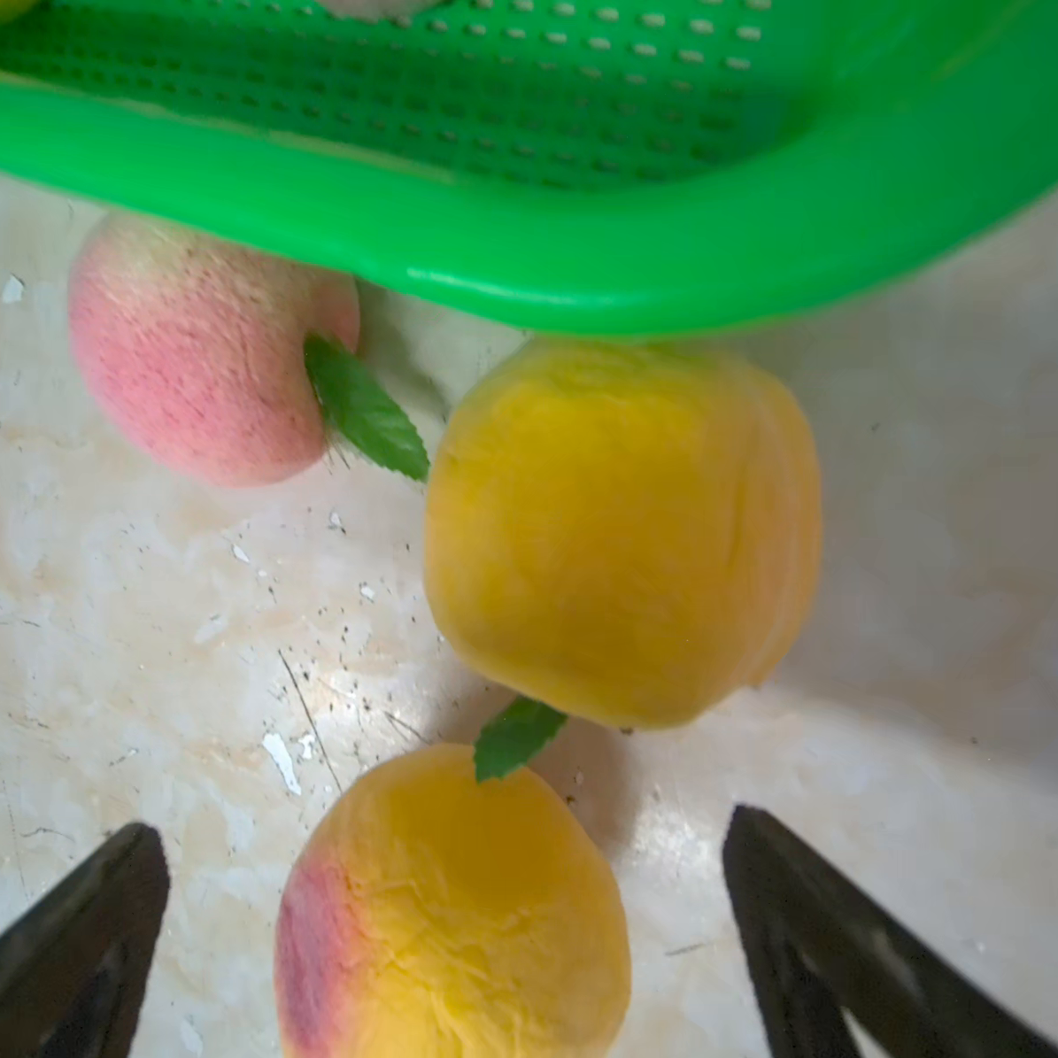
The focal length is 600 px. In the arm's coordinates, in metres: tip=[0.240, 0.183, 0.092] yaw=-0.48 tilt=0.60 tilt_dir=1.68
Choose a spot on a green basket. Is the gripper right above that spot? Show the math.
Green basket: at (831, 142)
Where the gripper would land: (506, 766)
Offset right in the picture ≈ 0.051 m
Offset up in the picture ≈ 0.090 m
Picture right, in the arm's axes = (cos(yaw), sin(yaw)) = (cos(-0.48), sin(-0.48)) = (0.887, -0.462)
Picture up, in the arm's axes = (-sin(yaw), cos(yaw)) = (0.462, 0.887)
Move = offset right × picture right + offset up × picture up = 0.051 × (0.887, -0.462) + 0.090 × (0.462, 0.887) = (0.087, 0.056) m
Target = tip + move = (0.240, 0.183) + (0.087, 0.056) = (0.327, 0.239) m
Distance to move = √(0.087² + 0.056²) = 0.103 m
Lined up (within 0.02 m)? 0.103 ≥ 0.02, so no
